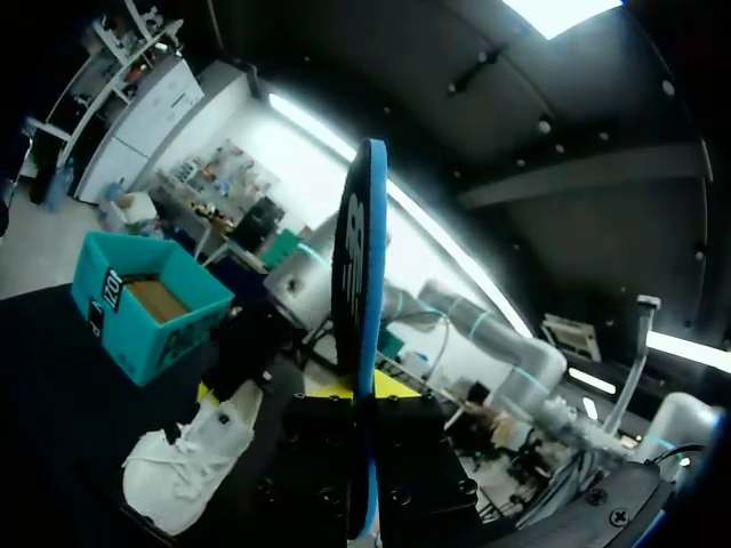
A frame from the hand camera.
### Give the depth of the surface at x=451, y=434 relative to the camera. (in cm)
341cm

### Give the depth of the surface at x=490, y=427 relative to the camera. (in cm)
294cm

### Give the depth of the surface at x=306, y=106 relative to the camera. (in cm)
270cm

